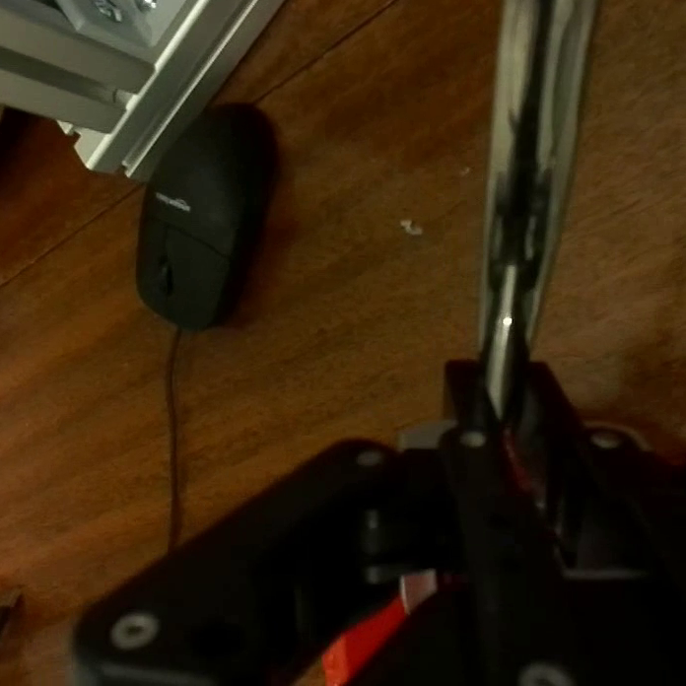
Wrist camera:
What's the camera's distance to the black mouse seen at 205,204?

That's 314 millimetres.

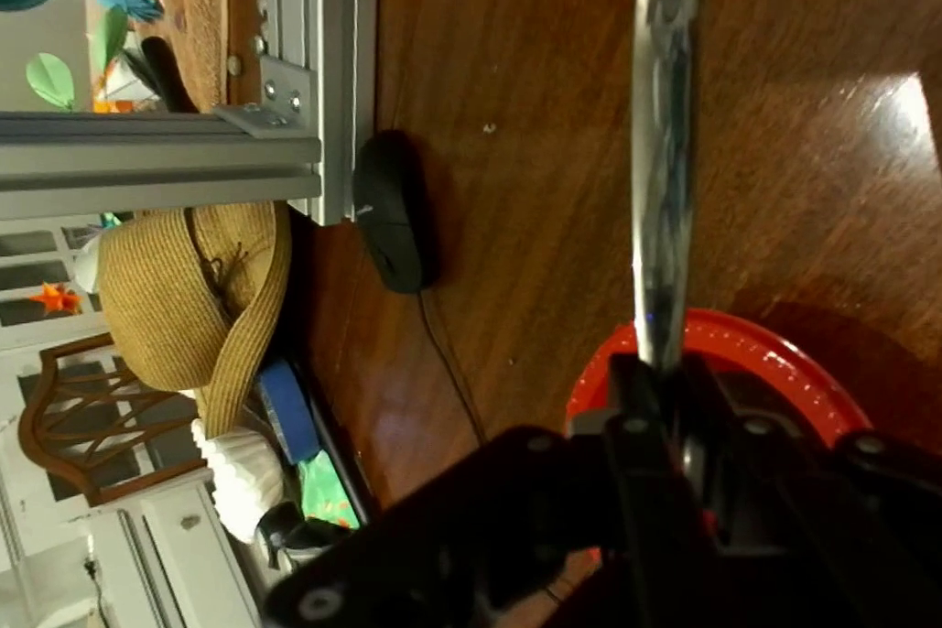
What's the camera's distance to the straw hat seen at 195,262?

That's 553 millimetres.

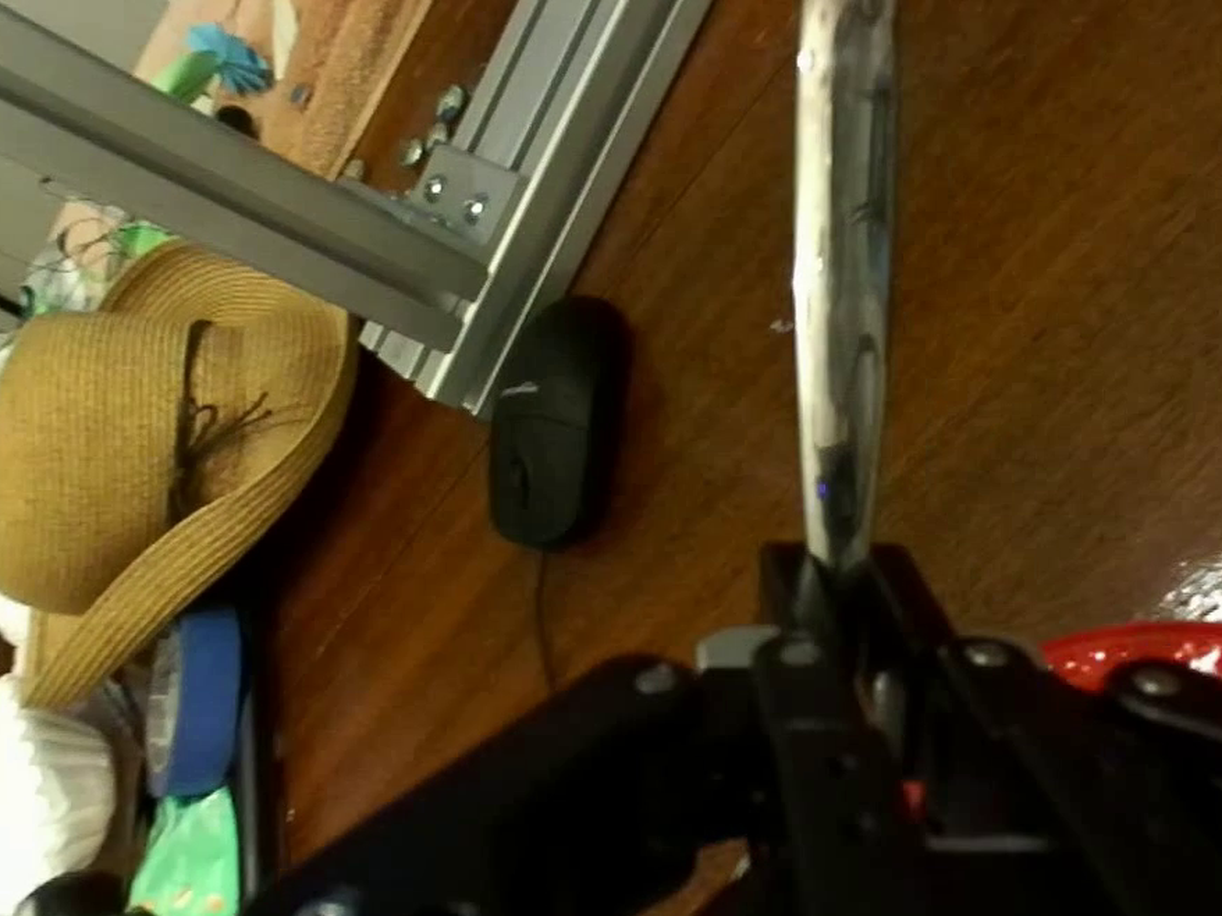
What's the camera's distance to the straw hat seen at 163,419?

That's 502 millimetres.

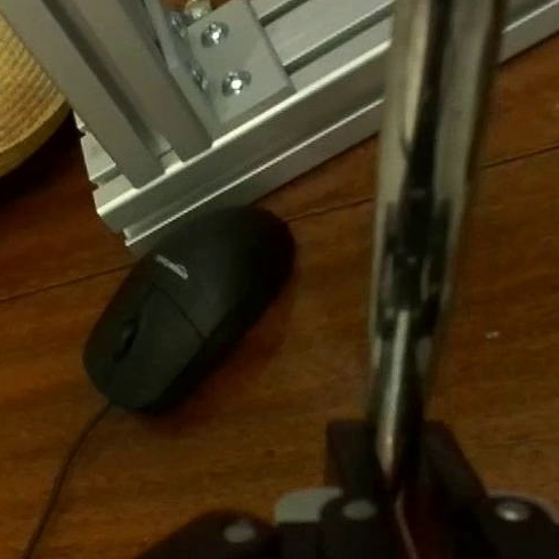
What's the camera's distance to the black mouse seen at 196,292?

That's 334 millimetres.

